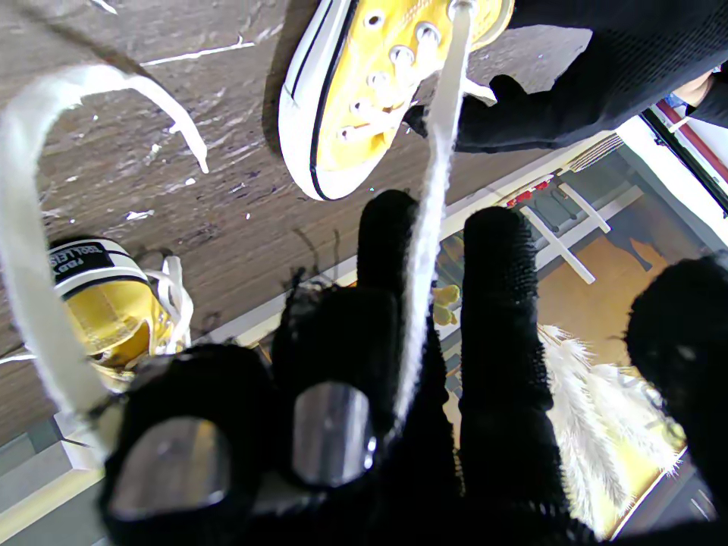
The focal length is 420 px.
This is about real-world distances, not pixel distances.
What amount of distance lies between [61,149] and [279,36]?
0.377ft

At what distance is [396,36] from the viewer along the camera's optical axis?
19.1cm

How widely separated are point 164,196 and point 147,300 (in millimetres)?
66

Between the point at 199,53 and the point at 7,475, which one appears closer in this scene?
the point at 199,53

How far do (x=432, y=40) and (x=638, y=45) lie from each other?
0.282ft

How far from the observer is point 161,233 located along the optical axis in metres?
0.289

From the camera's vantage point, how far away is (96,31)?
154 millimetres

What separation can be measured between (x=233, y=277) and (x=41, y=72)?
27.9 cm

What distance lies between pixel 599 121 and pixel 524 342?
0.473 ft

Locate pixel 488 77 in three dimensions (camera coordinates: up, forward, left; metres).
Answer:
(0.179, 0.382, -0.115)

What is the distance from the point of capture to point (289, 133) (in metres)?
0.234

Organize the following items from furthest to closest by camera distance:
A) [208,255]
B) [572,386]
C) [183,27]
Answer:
[572,386]
[208,255]
[183,27]

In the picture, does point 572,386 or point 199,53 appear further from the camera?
point 572,386

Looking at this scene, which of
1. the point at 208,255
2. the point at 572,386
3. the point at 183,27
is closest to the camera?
the point at 183,27

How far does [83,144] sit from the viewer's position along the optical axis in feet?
0.625

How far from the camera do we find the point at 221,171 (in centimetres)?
26.9

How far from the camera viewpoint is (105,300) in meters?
0.233

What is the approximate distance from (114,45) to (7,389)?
0.325 metres

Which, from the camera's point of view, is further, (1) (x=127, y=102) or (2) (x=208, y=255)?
(2) (x=208, y=255)

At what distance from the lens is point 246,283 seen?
1.501 ft

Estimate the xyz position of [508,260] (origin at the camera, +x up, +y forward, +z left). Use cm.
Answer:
(0.3, 10.3, -3.6)

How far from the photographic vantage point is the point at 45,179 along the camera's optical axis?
194 millimetres

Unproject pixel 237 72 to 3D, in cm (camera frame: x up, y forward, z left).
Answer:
(10.1, 21.1, 6.4)
